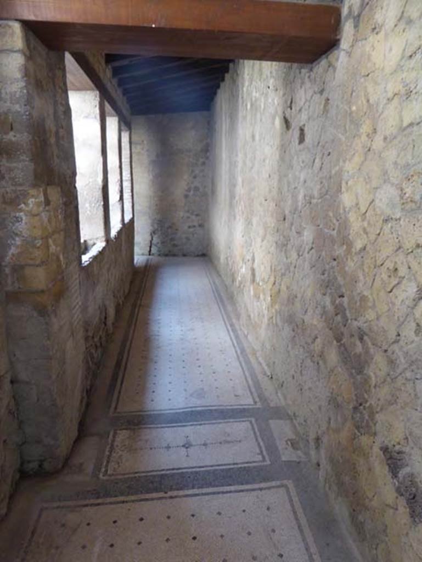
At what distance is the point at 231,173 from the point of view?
488cm

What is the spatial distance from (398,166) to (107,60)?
130 inches

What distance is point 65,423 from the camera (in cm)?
201

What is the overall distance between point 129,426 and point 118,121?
394 cm

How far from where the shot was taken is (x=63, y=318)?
2.01 meters

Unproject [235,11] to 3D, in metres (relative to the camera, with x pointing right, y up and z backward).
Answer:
(0.10, 1.07, -1.50)

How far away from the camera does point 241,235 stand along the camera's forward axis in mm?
4215

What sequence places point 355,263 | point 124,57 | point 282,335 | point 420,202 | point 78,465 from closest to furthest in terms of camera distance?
point 420,202, point 355,263, point 78,465, point 282,335, point 124,57

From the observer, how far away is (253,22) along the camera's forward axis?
152 centimetres

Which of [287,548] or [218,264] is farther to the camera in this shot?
[218,264]

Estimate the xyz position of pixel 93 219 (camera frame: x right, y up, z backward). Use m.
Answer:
(-1.11, 0.58, -3.55)

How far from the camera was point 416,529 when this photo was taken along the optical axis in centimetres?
118

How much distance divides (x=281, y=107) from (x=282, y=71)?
22 centimetres

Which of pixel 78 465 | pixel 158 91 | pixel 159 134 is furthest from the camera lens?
pixel 159 134

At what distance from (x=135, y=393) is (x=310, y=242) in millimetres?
1643

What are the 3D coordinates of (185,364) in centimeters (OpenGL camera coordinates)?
(-21, -70, -316)

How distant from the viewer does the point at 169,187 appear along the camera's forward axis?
775 cm

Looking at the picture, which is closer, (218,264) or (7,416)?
(7,416)

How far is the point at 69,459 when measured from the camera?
206cm

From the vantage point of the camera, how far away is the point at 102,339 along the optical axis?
329 centimetres

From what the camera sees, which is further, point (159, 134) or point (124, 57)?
point (159, 134)

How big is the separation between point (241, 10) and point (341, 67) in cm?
48

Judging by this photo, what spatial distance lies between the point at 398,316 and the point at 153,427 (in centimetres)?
168
